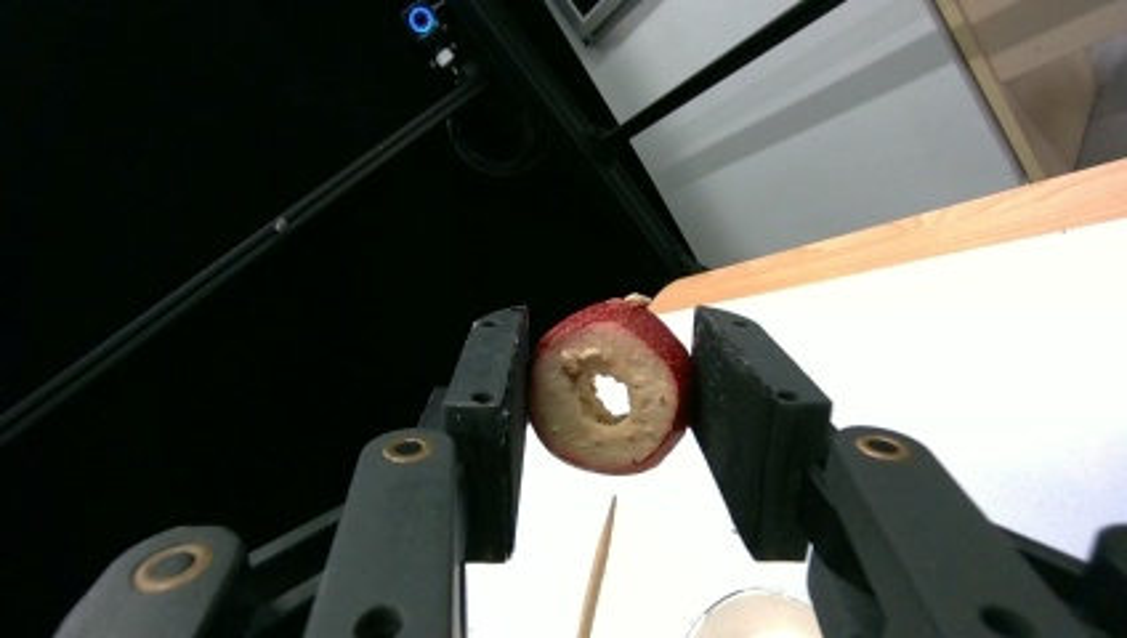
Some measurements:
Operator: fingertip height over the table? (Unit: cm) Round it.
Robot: 17
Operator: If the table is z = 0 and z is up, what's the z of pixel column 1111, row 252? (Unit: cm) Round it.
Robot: 0
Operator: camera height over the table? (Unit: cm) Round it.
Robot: 20
